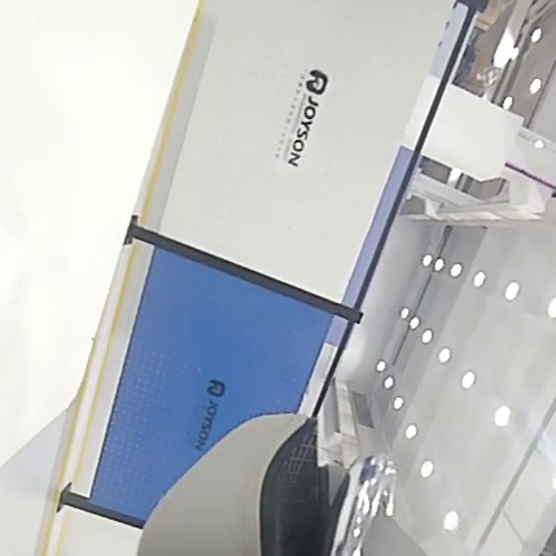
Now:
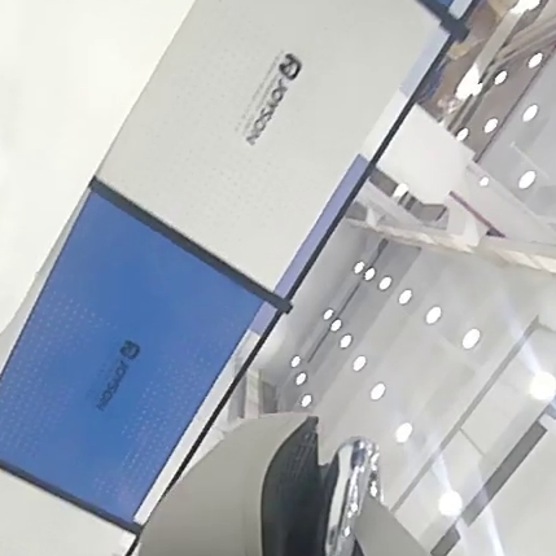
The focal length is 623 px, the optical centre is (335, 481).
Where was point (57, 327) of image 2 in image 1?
[147, 380]
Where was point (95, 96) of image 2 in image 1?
[101, 161]
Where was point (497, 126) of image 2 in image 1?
[542, 85]
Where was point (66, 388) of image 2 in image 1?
[165, 435]
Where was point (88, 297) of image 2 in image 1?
[170, 346]
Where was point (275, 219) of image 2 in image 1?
[330, 232]
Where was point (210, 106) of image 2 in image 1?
[248, 140]
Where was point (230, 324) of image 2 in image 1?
[305, 344]
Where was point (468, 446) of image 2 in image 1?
out of view
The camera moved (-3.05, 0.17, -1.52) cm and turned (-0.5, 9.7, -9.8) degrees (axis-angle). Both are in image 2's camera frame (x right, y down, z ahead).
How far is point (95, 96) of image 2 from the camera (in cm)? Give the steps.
In image 1: (101, 161)
Lens distortion: too large to triangulate
Depth by eye ≈ 41.3 cm
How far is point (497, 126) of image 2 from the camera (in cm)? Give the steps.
In image 1: (542, 85)
Lens distortion: too large to triangulate
Depth by eye ≈ 1076.9 cm
